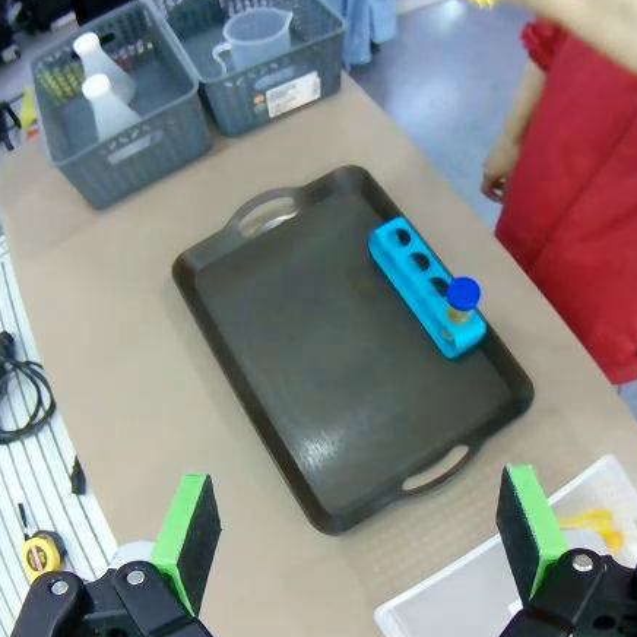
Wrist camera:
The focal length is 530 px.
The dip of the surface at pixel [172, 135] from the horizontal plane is 84 degrees.
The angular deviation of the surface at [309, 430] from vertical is 90 degrees.
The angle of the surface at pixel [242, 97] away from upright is 5 degrees.
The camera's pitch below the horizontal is 67 degrees.
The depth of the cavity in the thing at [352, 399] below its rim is 0.022 meters.
